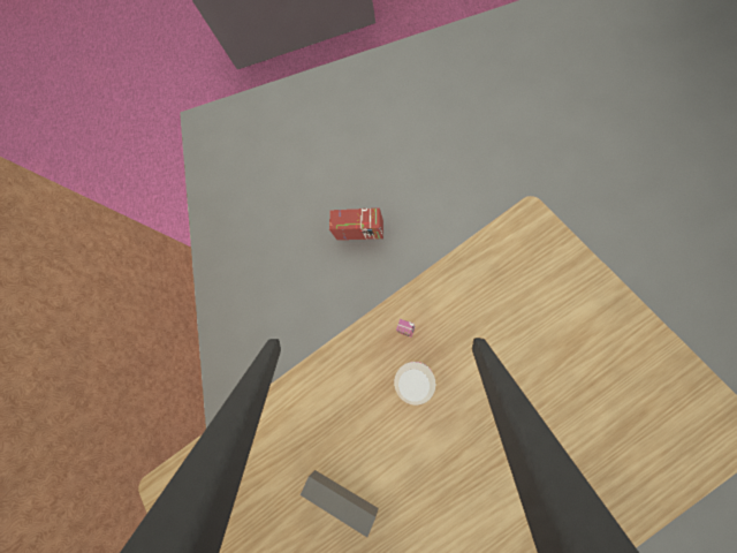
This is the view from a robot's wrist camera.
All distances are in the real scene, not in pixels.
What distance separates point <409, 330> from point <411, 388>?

0.074 m

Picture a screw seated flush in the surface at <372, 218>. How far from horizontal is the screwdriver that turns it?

89 degrees

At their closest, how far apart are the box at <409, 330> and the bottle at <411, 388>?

0.029 m

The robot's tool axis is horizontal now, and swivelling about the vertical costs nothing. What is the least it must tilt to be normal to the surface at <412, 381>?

90 degrees

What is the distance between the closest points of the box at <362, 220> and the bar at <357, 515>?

0.297 m

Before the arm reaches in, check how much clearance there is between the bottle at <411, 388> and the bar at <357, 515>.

0.129 m

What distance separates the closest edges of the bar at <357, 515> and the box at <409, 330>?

0.194 m

